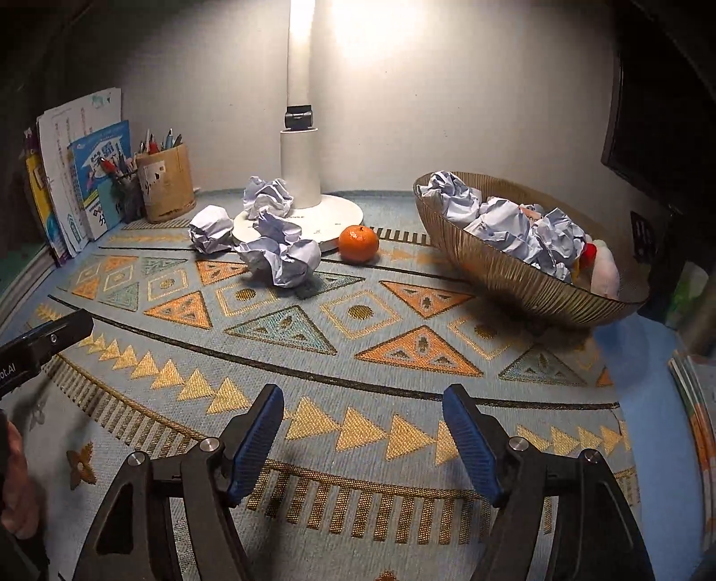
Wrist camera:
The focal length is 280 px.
Estimate the true distance between the spot at pixel [410, 529] and the spot at pixel [207, 297]. Use mm. Return JSON.

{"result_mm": 228}

Tell me the distance from the camera to the spot at pixel [138, 365]. Use mm. Return JSON.

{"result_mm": 157}

What depth would a depth sensor at the camera report for the spot at pixel [402, 242], in mm? Return JSON.

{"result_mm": 295}

What's the z-distance of the spot at pixel [273, 531] from the camera, in mm? Return JSON.

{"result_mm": 96}

